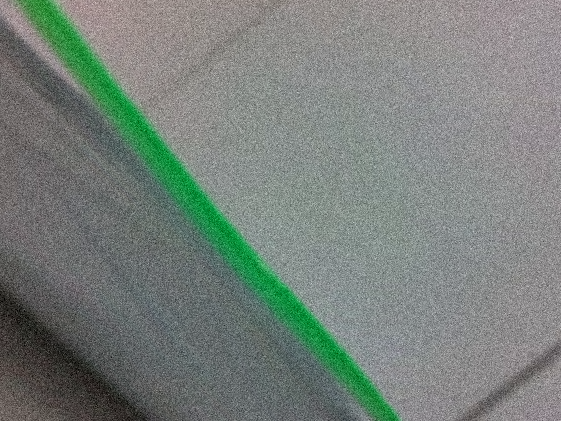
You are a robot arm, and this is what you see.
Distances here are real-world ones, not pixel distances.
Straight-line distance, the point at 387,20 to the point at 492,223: 20 cm.
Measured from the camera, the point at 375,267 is 47 cm away.
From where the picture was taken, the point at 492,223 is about 46 cm away.
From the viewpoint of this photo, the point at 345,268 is 47 cm away.
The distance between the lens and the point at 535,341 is 44 cm.
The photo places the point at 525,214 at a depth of 46 cm.
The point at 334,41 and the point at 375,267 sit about 20 cm from each other.
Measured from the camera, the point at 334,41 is 51 cm away.
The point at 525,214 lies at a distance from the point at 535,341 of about 10 cm.
